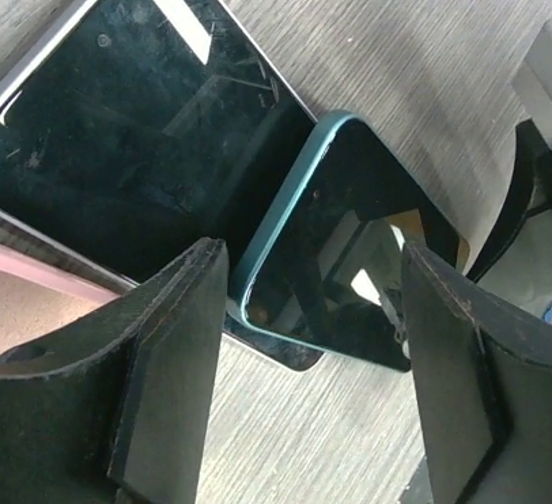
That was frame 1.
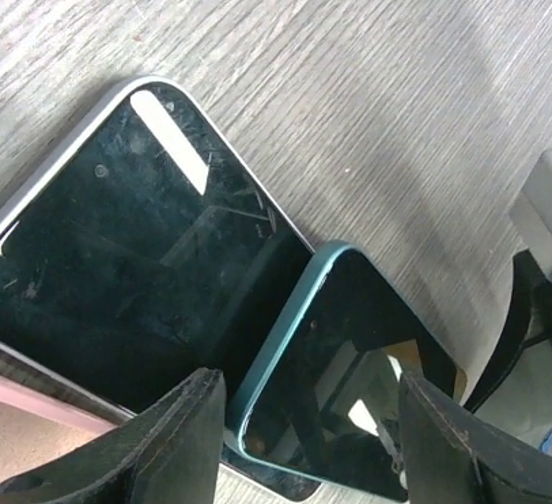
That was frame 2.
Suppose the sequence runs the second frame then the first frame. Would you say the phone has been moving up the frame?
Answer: yes
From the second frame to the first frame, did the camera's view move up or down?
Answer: down
